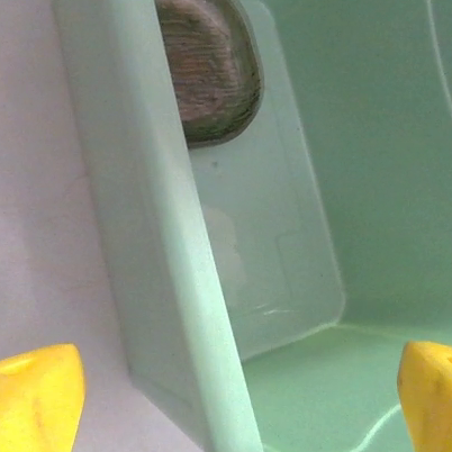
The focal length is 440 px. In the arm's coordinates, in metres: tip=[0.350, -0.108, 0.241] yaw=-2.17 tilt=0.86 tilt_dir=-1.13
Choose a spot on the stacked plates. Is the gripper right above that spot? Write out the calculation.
Stacked plates: at (205, 55)
Where the gripper would land: (62, 335)
Error right in the picture ≈ 0.089 m
Error up in the picture ≈ 0.218 m
Picture right, in the arm's axes = (cos(yaw), sin(yaw)) = (cos(-2.17), sin(-2.17)) = (-0.564, -0.826)
Picture up, in the arm's axes = (-sin(yaw), cos(yaw)) = (0.826, -0.564)
Move = error right * picture right + error up * picture up = 0.089 * (-0.564, -0.826) + 0.218 * (0.826, -0.564) = (0.130, -0.196) m
Target = tip + move = (0.350, -0.108) + (0.130, -0.196) = (0.480, -0.304) m
Length of the move = sqrt(0.130^2 + (-0.196)^2) = 0.235 m
Lined up (within 0.02 m)? 0.235 >= 0.02, so no
